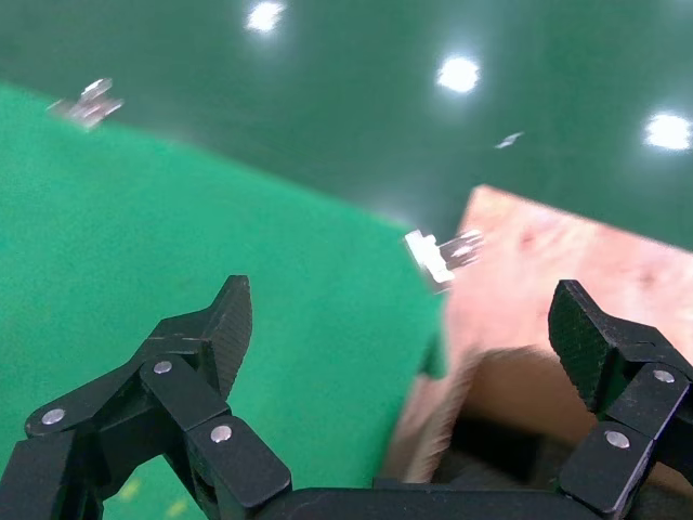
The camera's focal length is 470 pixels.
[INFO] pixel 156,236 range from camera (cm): 49.8
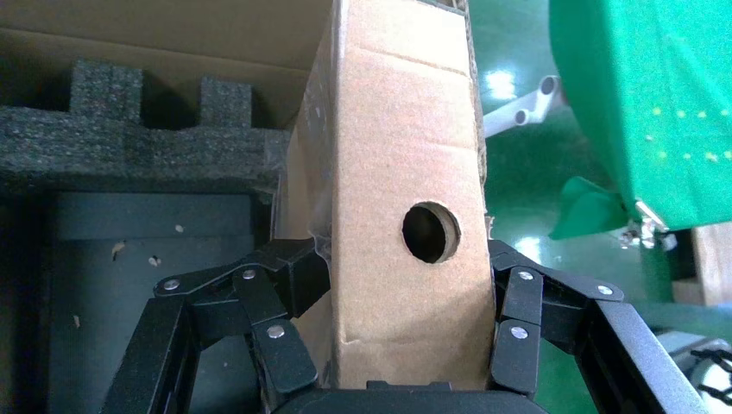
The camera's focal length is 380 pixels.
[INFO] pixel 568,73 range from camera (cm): 58.9
